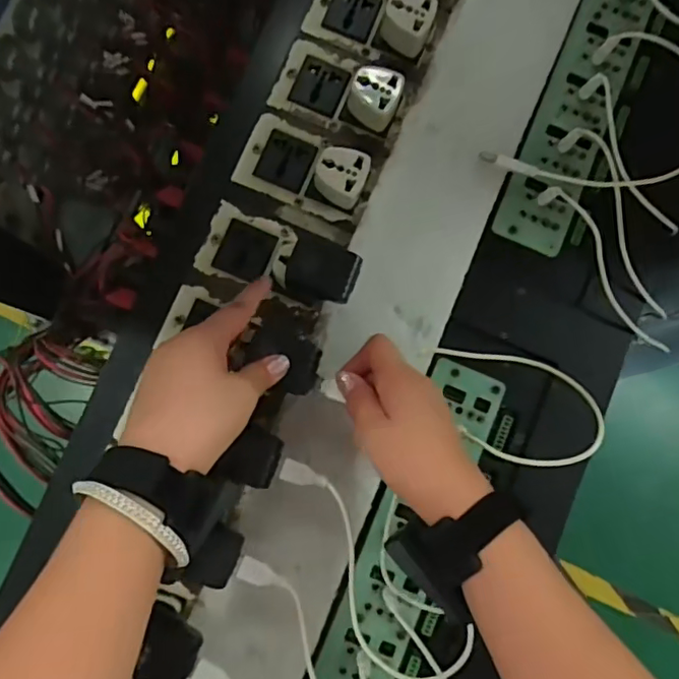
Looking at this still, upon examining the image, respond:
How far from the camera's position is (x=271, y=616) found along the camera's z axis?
0.431 meters

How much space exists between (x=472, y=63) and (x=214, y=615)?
48.0cm

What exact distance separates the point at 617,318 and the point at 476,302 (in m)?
0.113

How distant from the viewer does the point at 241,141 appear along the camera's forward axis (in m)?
0.472

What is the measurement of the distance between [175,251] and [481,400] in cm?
27.1

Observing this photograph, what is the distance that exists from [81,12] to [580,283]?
45.8 centimetres

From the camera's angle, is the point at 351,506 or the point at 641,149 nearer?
the point at 351,506

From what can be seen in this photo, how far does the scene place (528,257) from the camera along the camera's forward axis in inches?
19.04

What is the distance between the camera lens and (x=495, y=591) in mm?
351

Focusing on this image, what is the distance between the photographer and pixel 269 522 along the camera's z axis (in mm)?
441

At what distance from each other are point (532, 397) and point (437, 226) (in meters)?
0.159

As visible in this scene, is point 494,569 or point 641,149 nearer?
point 494,569

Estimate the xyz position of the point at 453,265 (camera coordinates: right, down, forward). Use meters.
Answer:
(0.091, -0.059, 0.465)

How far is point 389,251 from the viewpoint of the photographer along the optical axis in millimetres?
465

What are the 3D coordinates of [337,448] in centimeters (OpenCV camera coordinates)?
(-0.1, 8.5, 45.3)

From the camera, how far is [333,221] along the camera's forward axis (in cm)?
47.2

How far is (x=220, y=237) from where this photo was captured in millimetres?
465

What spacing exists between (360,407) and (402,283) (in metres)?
0.123

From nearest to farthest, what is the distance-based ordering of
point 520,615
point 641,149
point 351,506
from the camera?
1. point 520,615
2. point 351,506
3. point 641,149

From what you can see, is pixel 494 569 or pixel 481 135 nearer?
pixel 494 569

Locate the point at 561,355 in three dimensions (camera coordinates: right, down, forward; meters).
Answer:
(0.179, 0.013, 0.471)

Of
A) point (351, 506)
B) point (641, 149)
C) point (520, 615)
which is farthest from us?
point (641, 149)

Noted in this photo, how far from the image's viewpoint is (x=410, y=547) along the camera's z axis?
1.263ft
